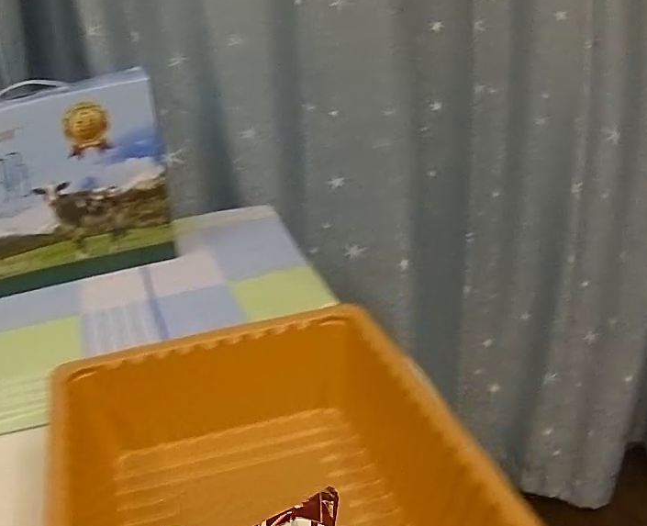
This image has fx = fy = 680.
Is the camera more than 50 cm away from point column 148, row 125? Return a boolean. true
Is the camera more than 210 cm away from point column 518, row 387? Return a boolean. false
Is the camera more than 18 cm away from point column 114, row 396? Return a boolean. true
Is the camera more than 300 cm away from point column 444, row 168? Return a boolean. false
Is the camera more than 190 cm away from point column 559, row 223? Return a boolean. false
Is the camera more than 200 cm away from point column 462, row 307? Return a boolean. false
